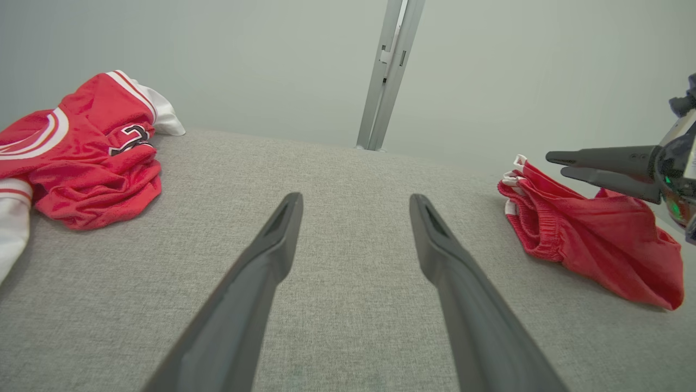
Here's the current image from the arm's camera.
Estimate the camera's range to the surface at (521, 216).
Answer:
Around 299 mm
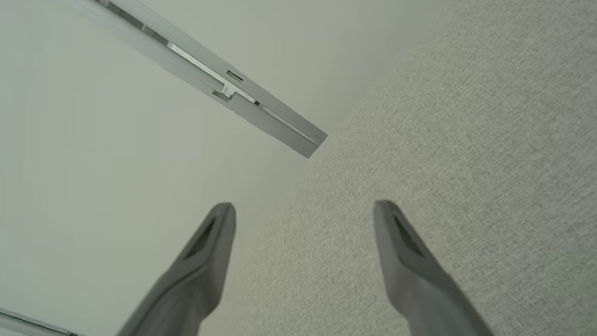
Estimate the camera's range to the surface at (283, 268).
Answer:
Around 352 mm
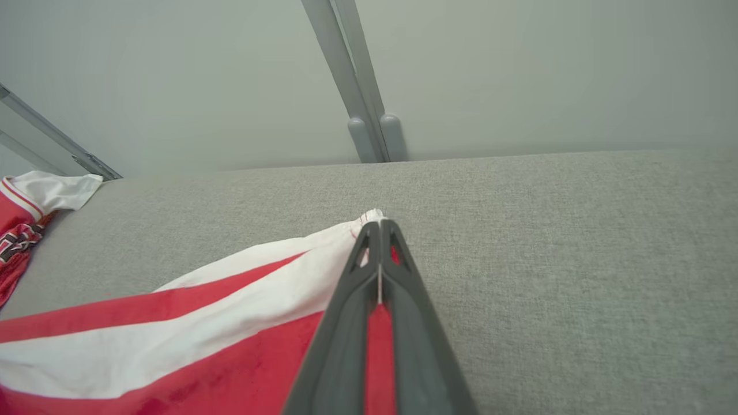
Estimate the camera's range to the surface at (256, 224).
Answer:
Around 269 mm
